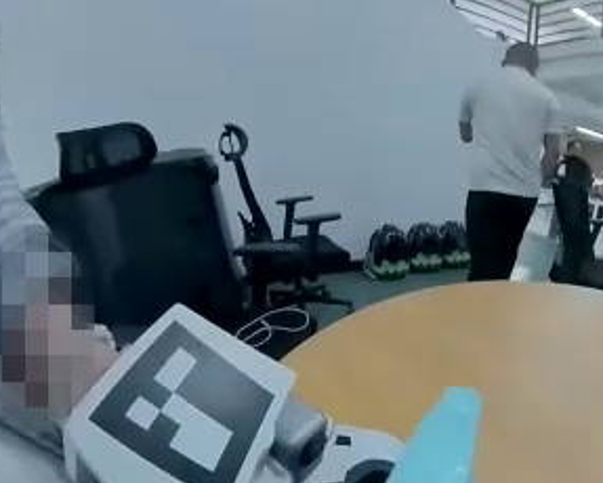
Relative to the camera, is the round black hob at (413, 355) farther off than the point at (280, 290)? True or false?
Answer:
Not in this picture.
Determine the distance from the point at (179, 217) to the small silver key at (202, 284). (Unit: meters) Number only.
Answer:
Not in this picture.
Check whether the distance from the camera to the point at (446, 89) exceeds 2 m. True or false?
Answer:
True.
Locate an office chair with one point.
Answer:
(150, 227)
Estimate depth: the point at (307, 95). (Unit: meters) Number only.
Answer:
2.25
